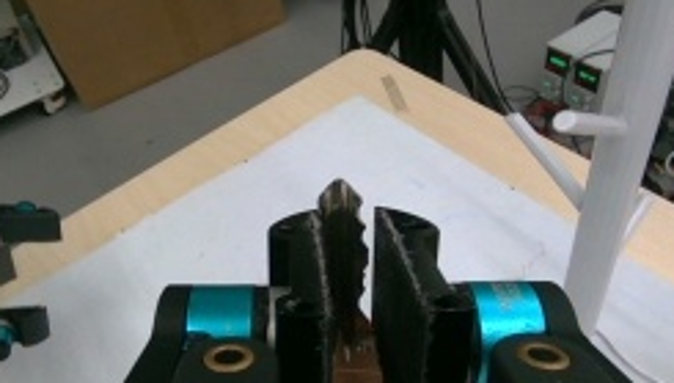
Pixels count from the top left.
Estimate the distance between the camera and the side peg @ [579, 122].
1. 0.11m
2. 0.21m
2
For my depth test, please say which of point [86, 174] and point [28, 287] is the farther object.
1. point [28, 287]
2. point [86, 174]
2
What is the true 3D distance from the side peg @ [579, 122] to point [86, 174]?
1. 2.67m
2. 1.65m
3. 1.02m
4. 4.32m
2
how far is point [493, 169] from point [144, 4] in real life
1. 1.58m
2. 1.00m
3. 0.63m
1
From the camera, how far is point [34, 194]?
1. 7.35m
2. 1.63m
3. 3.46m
2
